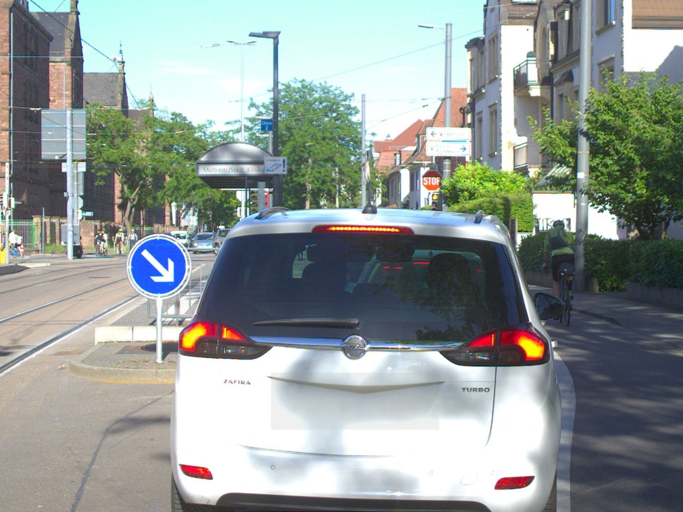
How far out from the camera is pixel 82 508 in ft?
26.6

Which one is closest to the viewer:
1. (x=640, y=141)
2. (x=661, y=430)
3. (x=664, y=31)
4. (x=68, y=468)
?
(x=68, y=468)

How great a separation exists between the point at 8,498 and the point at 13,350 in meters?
10.5

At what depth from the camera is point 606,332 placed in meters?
22.8

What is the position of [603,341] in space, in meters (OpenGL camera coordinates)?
(3.76, -1.22, -21.02)

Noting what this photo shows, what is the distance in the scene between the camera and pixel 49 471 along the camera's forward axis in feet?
30.4

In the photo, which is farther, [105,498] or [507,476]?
[105,498]

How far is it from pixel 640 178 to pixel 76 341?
18.2 meters

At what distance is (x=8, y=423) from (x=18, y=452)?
4.92 ft

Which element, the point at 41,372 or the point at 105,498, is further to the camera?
the point at 41,372

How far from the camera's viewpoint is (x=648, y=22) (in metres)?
49.5

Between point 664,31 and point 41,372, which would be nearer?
point 41,372

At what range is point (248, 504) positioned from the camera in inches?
250

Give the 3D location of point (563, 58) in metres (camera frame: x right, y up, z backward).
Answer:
(9.67, 8.54, -63.72)

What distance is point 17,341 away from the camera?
64.6 feet

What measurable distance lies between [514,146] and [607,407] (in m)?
54.5

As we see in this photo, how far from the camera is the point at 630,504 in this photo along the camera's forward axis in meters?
8.55

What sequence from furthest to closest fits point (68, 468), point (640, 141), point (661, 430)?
point (640, 141) > point (661, 430) > point (68, 468)

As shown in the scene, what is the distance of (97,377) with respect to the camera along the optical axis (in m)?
14.7

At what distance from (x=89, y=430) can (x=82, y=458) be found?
136 cm

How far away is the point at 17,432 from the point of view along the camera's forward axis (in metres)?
11.0

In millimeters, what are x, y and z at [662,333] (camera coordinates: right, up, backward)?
(4966, -1190, -22616)

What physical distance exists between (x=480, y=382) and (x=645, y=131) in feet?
91.6
